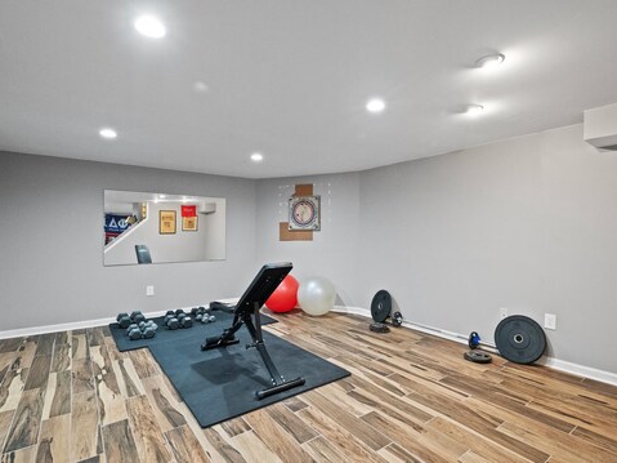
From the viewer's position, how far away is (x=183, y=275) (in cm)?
510

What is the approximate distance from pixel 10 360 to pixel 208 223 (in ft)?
9.12

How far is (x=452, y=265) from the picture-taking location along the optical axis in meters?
3.71

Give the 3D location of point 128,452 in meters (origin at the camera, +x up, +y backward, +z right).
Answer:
(-1.24, -1.88, -1.00)

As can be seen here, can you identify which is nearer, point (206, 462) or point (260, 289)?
point (206, 462)

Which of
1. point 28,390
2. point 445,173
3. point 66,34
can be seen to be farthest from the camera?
point 445,173

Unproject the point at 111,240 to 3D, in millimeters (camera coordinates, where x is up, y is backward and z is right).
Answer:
(-120, -4529, -2643)

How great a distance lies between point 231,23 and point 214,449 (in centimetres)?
222

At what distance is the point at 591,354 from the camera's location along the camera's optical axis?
2.65m

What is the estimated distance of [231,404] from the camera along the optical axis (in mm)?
2348

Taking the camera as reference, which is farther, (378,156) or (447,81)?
(378,156)

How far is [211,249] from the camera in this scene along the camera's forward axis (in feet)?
17.6

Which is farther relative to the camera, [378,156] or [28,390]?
[378,156]

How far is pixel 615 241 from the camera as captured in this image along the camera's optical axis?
2535 mm

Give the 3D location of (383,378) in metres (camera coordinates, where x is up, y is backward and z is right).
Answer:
(-1.25, -2.73, 0.64)

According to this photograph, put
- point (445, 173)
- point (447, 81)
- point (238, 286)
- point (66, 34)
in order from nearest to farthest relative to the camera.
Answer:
point (66, 34) → point (447, 81) → point (445, 173) → point (238, 286)

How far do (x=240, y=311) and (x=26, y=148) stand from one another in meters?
3.12

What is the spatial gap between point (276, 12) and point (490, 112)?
194 centimetres

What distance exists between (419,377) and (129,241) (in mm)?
4088

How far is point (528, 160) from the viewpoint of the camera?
3.04m

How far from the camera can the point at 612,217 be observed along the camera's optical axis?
8.36ft

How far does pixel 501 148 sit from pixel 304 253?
3169 mm

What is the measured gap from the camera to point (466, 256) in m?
3.57
